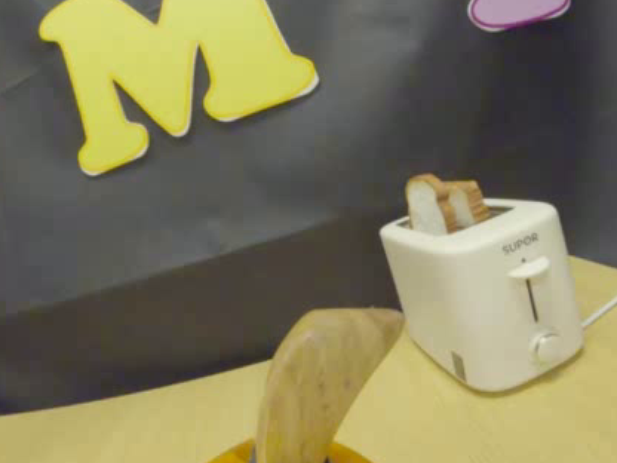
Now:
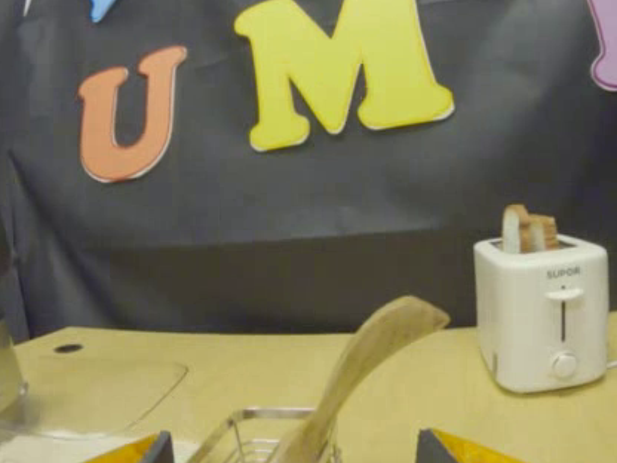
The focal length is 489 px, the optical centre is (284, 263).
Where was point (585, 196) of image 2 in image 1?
[485, 150]
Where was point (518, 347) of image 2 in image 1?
[486, 341]
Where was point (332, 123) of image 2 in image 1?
[175, 124]
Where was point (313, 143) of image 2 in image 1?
[156, 152]
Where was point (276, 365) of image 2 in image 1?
[189, 423]
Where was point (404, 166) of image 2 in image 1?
[271, 158]
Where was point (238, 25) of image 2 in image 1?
[43, 31]
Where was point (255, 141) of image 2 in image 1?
[87, 165]
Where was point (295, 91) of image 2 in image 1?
[124, 94]
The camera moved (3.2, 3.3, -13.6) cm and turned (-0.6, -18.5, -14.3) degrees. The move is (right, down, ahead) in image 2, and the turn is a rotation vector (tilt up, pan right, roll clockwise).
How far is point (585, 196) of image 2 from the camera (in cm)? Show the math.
In image 1: (485, 150)
Lens distortion: too large to triangulate
Depth by eye ≈ 57.6 cm
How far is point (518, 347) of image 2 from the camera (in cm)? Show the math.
In image 1: (486, 341)
Lens distortion: too large to triangulate
Depth by eye ≈ 44.9 cm
